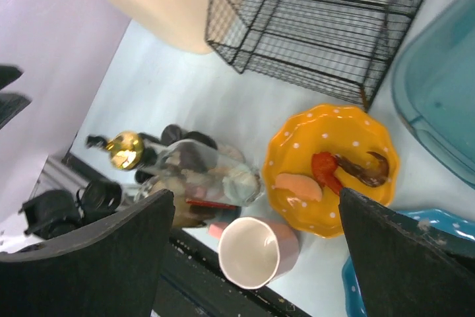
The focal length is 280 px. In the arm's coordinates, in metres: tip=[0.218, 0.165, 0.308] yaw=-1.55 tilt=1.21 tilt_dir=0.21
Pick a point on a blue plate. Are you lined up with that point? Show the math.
Blue plate: at (469, 230)
Going straight down, the gripper lands at: (346, 224)
Gap right in the picture ≈ 0.141 m
Gap up in the picture ≈ -0.012 m
Picture right, in the arm's axes = (cos(yaw), sin(yaw)) = (cos(-1.55), sin(-1.55)) = (0.021, -1.000)
Picture up, in the arm's axes = (-sin(yaw), cos(yaw)) = (1.000, 0.021)
Move = gap right × picture right + gap up × picture up = 0.141 × (0.021, -1.000) + (-0.012) × (1.000, 0.021) = (-0.009, -0.141) m
New position = tip + move = (0.218, 0.165) + (-0.009, -0.141) = (0.209, 0.024) m
Distance to move = √((-0.009)² + (-0.141)²) = 0.141 m
Lined up (within 0.02 m)? 0.141 ≥ 0.02, so no
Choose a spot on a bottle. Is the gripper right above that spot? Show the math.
Bottle: at (202, 175)
Going straight down, the gripper lands at: (346, 224)
Gap right in the picture ≈ -0.137 m
Gap up in the picture ≈ 0.052 m
Picture right, in the arm's axes = (cos(yaw), sin(yaw)) = (cos(-1.55), sin(-1.55)) = (0.021, -1.000)
Picture up, in the arm's axes = (-sin(yaw), cos(yaw)) = (1.000, 0.021)
Move = gap right × picture right + gap up × picture up = -0.137 × (0.021, -1.000) + 0.052 × (1.000, 0.021) = (0.049, 0.138) m
New position = tip + move = (0.218, 0.165) + (0.049, 0.138) = (0.267, 0.303) m
Distance to move = √(0.049² + 0.138²) = 0.146 m
Lined up (within 0.02 m)? 0.146 ≥ 0.02, so no
